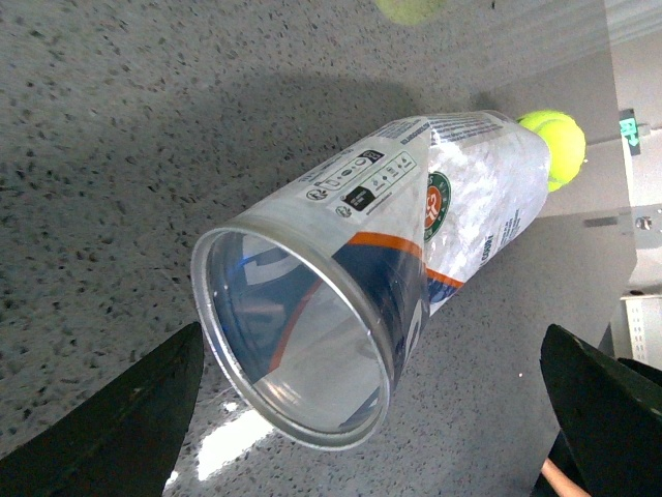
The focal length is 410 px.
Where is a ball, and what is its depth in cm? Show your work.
Pixel: (554, 126)
Endpoints: (543, 110), (573, 178)
Size in the image = √((573 − 543)² + (178 − 110)²) = 74 px
True size ≈ 6.0 cm
Depth = focal length × true size ÷ size in the image = 410 × 6.0 ÷ 74 = 33.2 cm
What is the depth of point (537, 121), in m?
0.321
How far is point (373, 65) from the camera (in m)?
0.240
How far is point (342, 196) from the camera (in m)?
0.118
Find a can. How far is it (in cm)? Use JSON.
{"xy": [362, 217], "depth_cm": 11.4}
